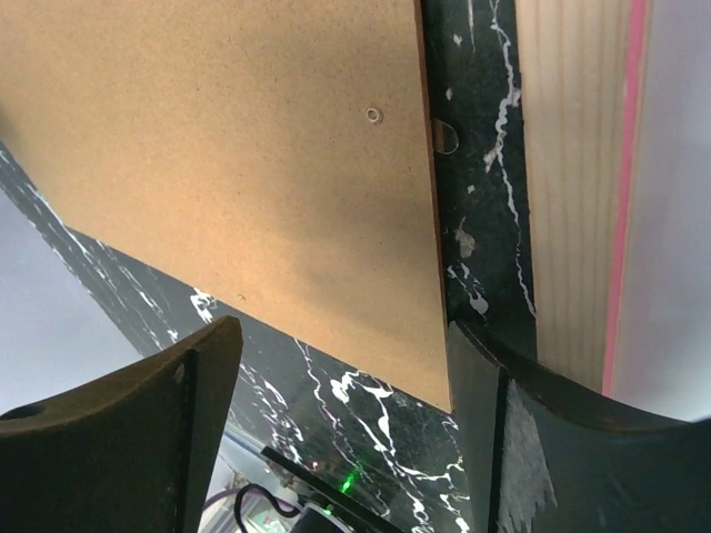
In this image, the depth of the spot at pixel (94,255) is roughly 0.370 m.
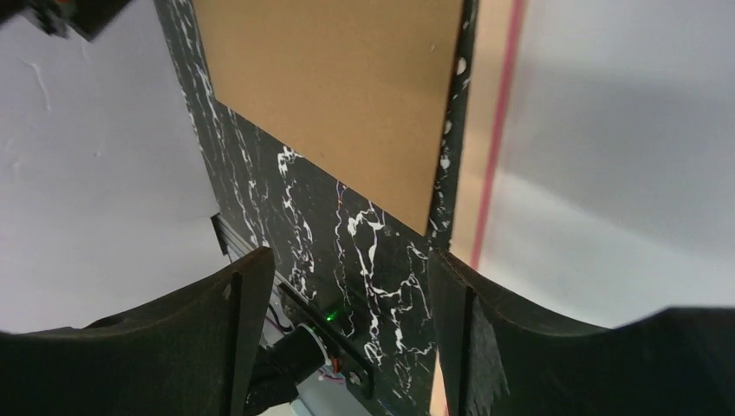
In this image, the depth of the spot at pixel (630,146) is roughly 0.139 m.
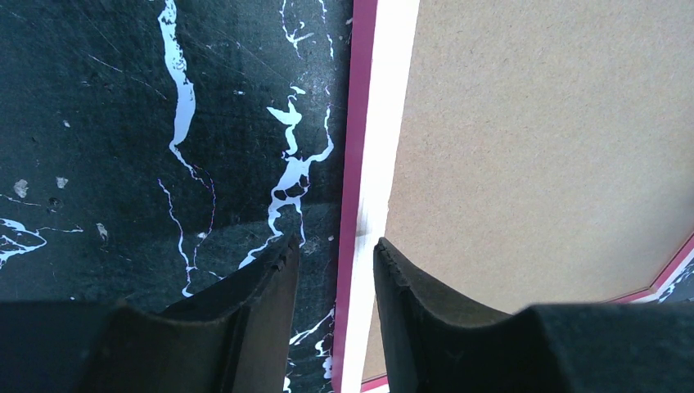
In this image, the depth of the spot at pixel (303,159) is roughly 0.148 m.
